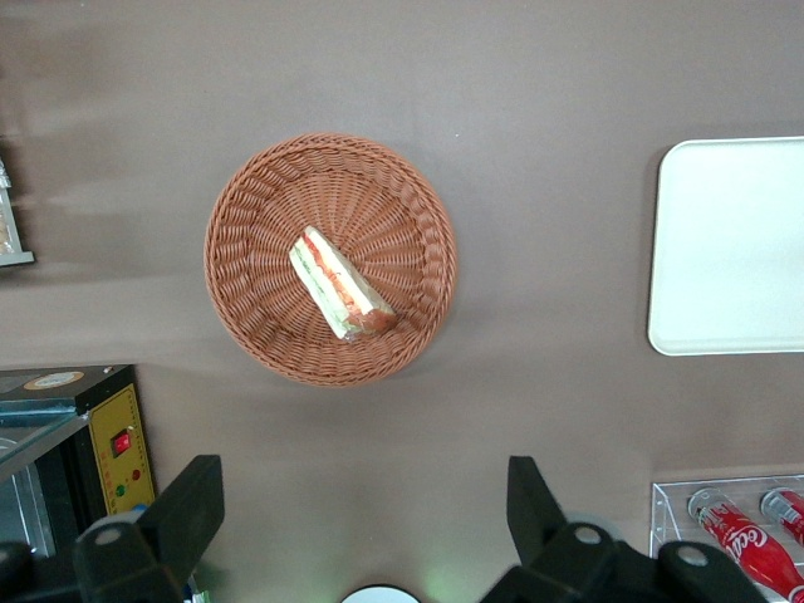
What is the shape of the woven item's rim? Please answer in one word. Round
how to center the jaws on the sandwich at (339, 287)? left or right, up or down, how much
Give it in metres. Format: JSON Positive means right and down. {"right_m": -0.056, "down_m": -0.015}
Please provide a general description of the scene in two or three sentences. A round woven basket holding a wrapped sandwich rests on a plain grey surface, with a pale rectangular tray to its right. A black and yellow device with a red switch is at the lower left, and red bottles lie in a clear container at the lower right. Dark gripper parts are visible along the bottom edge.
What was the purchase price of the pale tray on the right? The price of the tray cannot be determined from the photo.
Determine the axial distance between the fingertips and the sandwich at (339, 287). Give it in metres. Format: JSON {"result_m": 0.366}
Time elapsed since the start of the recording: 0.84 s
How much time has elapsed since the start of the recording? The elapsed time since the start of the recording is 0.84 s.
